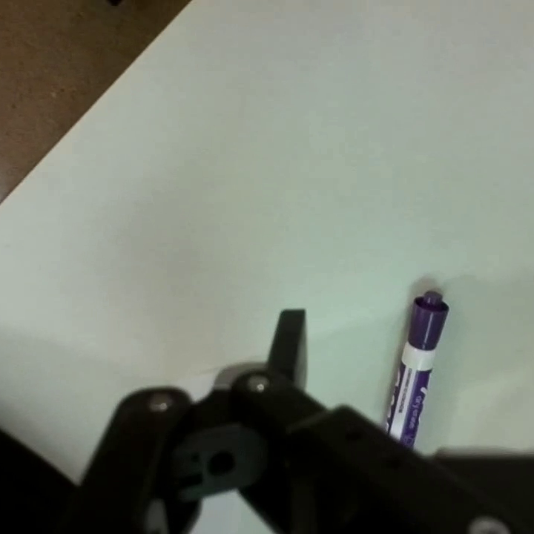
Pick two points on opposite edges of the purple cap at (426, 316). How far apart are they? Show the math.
Real span ≈ 3.0 cm
Edge pixels: (417, 348), (435, 291)
Apparent span = √((435 − 417)² + (348 − 291)²) = 60 px
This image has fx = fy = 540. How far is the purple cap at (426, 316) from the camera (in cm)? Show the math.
Depth = focal length × real span / apparent span = 540 × 3.0 / 60 = 27.0 cm
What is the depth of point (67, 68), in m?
0.957
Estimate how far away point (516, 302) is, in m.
0.293
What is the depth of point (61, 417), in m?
0.300
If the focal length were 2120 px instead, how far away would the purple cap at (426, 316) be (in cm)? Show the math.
Depth = focal length × real span / apparent span = 2120 × 3.0 / 60 = 106.0 cm
